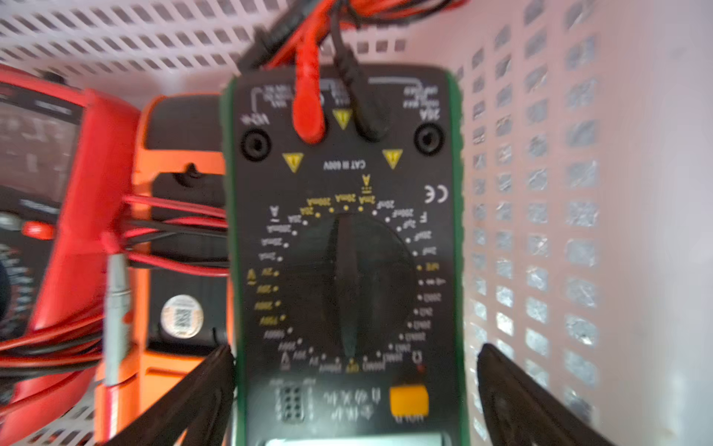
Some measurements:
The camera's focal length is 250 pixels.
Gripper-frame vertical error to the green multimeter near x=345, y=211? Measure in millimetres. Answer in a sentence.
The up/down move of the end effector in its own frame that lines it up with the green multimeter near x=345, y=211 is 54 millimetres up.

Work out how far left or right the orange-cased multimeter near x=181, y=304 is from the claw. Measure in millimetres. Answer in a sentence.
The TCP must translate sideways to align with the orange-cased multimeter near x=181, y=304, by 82 millimetres to the left.

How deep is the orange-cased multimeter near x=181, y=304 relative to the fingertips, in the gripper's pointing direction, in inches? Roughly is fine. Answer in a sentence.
Looking down the gripper's axis, the fingertips are behind the orange-cased multimeter near x=181, y=304 by 1 inch.

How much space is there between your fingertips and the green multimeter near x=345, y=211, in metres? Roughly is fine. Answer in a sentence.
The gap between the jaw tips and the green multimeter near x=345, y=211 is about 0.05 metres.

